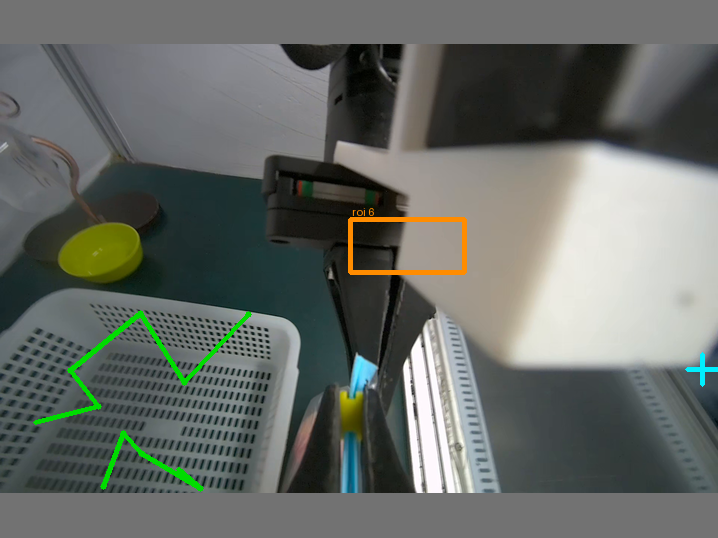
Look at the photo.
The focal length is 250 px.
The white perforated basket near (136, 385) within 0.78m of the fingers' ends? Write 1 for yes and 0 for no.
1
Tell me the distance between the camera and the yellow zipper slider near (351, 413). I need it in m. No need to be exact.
0.09
